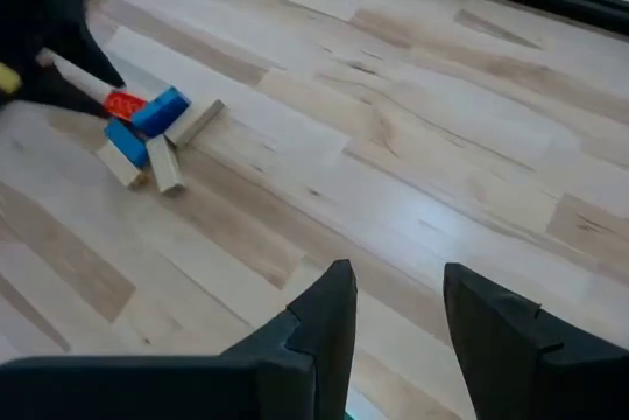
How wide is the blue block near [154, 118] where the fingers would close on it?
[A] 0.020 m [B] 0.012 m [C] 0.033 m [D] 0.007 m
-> C
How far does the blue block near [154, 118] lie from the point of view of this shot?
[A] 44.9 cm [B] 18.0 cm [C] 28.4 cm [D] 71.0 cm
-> A
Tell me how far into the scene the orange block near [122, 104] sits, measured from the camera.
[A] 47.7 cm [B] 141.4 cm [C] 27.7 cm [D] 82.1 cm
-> A
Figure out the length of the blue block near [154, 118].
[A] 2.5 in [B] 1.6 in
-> A
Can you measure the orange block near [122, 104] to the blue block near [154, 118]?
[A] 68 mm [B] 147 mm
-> A
